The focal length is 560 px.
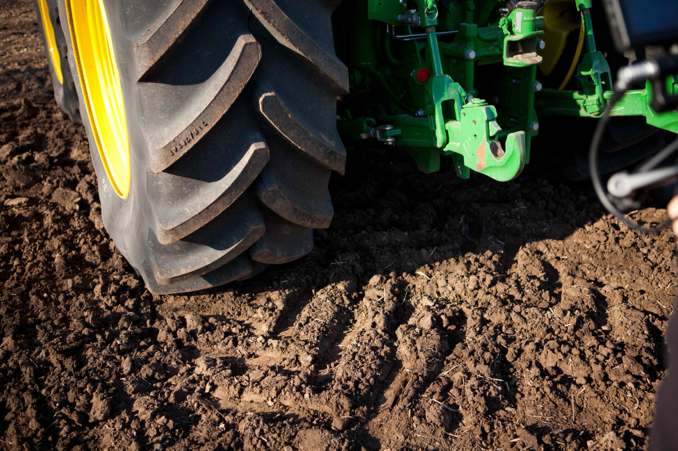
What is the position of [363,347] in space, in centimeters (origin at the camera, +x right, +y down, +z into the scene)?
(9, 44, 201)

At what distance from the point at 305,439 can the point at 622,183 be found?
3.79ft

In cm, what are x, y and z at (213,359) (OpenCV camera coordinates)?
(-45, 49, 202)

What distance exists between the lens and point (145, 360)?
6.66ft

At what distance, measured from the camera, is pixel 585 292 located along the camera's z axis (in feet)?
7.39

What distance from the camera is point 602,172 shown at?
2.80 meters

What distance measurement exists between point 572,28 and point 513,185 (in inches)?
32.4

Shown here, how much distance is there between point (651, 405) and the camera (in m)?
1.80

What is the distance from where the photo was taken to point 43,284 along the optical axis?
238cm

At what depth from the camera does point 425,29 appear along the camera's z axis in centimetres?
226

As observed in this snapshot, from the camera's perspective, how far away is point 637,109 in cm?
229

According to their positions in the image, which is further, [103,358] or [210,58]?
[103,358]

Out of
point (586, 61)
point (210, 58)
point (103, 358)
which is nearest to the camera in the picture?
point (210, 58)

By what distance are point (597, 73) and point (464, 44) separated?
58 centimetres

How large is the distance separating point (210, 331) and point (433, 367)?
2.84 feet

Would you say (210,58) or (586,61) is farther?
(586,61)

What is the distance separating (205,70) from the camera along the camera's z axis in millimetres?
1696

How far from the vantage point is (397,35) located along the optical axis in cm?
226

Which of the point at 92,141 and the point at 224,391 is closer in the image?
the point at 224,391

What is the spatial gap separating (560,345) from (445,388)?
0.48 m

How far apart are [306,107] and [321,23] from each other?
0.88 ft

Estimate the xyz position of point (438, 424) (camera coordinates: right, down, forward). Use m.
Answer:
(0.31, 0.62, 1.74)

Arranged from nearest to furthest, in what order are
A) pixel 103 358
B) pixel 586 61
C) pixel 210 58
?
pixel 210 58 < pixel 103 358 < pixel 586 61
